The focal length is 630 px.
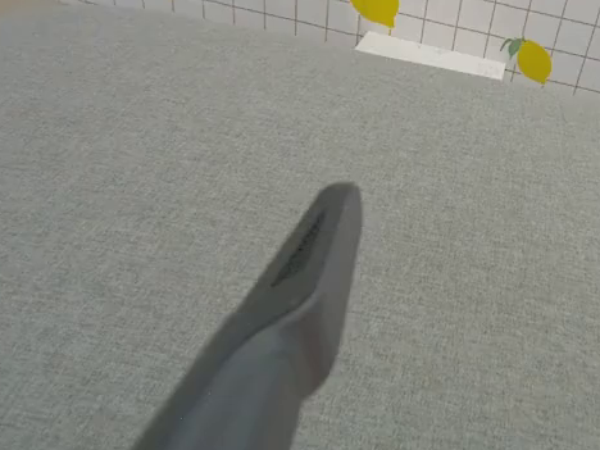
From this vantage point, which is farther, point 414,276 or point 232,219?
point 232,219

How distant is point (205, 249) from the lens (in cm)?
26.8

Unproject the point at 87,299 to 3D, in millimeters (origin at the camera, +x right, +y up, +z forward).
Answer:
(-73, -25, 251)

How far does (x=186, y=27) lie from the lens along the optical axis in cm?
44.5

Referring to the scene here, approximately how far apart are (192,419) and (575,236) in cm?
23.7

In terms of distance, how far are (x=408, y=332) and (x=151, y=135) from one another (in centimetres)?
16.9

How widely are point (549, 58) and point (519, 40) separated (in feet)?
0.17

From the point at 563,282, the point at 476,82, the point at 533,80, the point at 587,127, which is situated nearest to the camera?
the point at 563,282

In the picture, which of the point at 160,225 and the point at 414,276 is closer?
the point at 414,276

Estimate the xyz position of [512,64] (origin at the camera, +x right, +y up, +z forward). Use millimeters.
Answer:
(307, 237, 870)

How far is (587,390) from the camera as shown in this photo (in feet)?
0.69

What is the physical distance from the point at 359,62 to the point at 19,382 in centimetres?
27.4

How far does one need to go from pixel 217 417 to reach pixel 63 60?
364 millimetres

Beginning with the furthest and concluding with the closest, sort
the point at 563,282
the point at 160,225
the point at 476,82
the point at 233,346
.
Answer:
the point at 476,82 > the point at 160,225 > the point at 563,282 > the point at 233,346

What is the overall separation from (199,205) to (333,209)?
0.19m

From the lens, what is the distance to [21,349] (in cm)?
23.7

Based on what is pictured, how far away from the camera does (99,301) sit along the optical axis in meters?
0.25

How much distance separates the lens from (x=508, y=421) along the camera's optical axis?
8.09 inches

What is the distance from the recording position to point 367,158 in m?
0.31

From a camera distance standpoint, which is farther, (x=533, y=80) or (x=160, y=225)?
(x=533, y=80)

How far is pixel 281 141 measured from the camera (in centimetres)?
32.4

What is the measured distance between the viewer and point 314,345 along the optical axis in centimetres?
8.8

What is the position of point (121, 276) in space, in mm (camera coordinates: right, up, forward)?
(-64, -18, 259)
